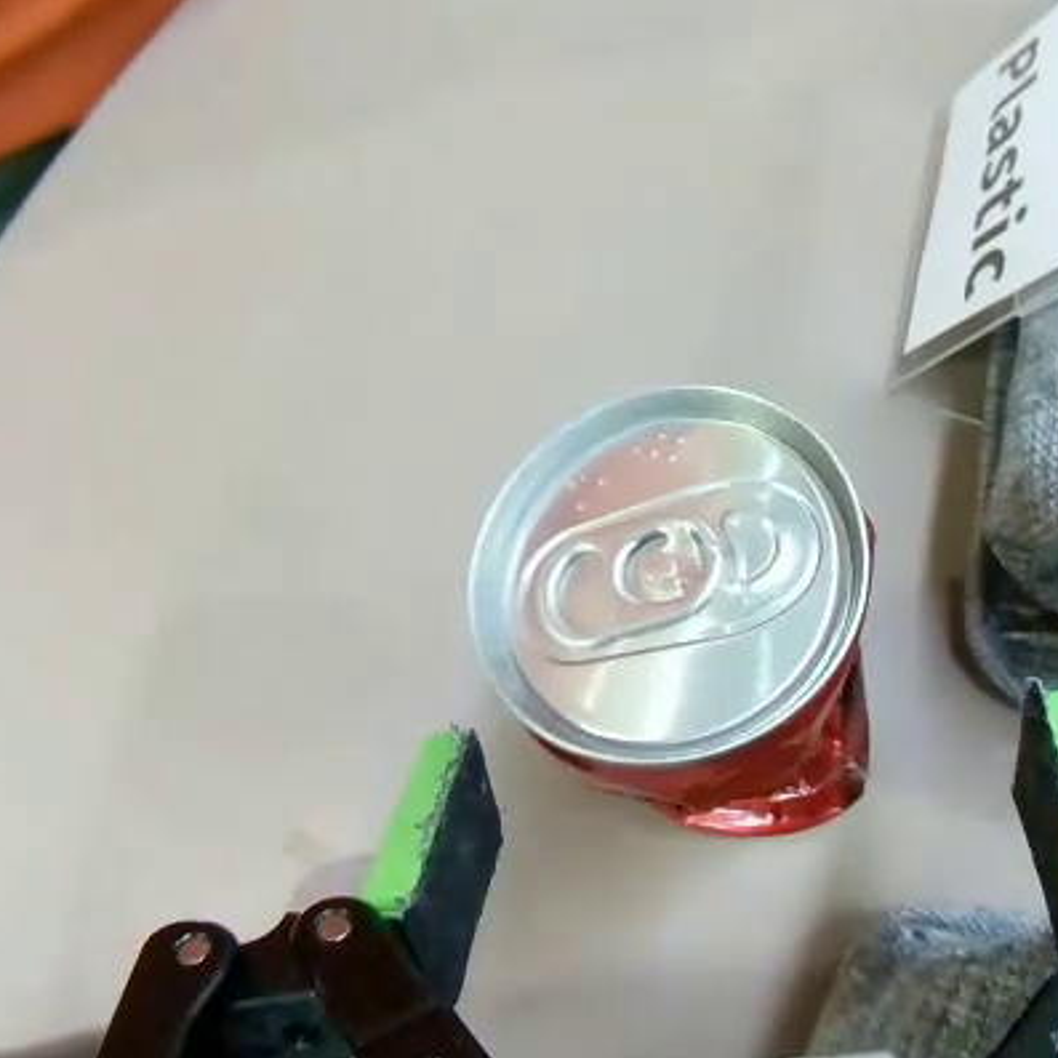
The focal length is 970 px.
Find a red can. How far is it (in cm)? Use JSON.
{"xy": [672, 558], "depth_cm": 12.0}
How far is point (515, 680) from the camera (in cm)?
11.8
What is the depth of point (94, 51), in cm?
32.7
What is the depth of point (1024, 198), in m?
0.225
